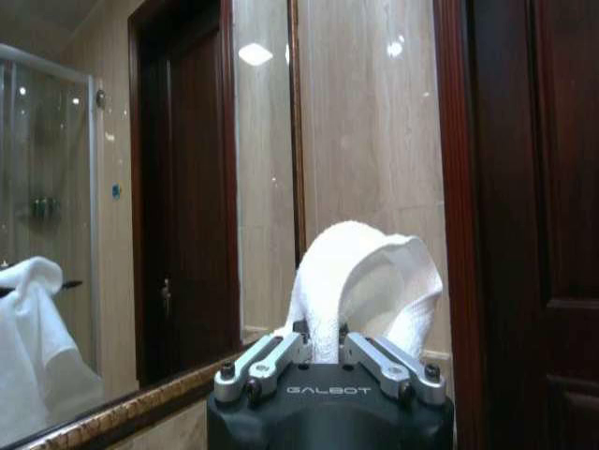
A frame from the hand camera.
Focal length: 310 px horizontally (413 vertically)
Prompt: The spot at [308, 225] vs the spot at [559, 316]: how much deeper into the scene is the first? Answer in inches.
Response: It's 11.1 in deeper.

Prompt: At what distance from the camera does the spot at [399, 247] appear? Answer in inches.
Response: Estimated at 9.0 in.

Prompt: The spot at [173, 116] — depth? Answer in inches.
Response: The camera is 63.4 in from the spot at [173, 116].

Prompt: Please verify whether the lens is less than 27 in from the spot at [113, 375].
Response: No.

Prompt: What distance is the spot at [454, 206] from the camera at? Answer in inches.
Response: The depth is 29.0 in.

